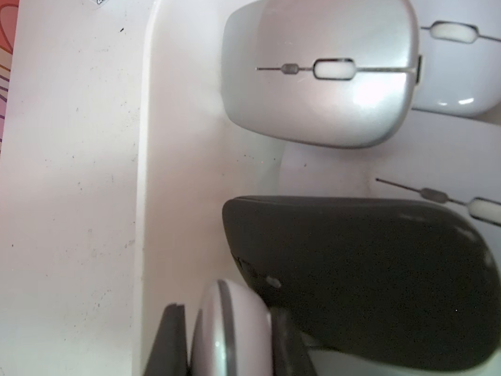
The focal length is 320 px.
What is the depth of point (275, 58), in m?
0.131
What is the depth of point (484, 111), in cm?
11.6
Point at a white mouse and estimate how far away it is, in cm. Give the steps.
Position in the image: (230, 368)
Edge pixels: (191, 358), (271, 357)
Size in the image = √((271 − 191)² + (358 − 357)²) = 80 px
Actual size ≈ 1.8 cm
Distance from the camera = focal length × actual size ÷ size in the image = 320 × 1.8 ÷ 80 = 7.2 cm
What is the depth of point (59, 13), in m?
0.361
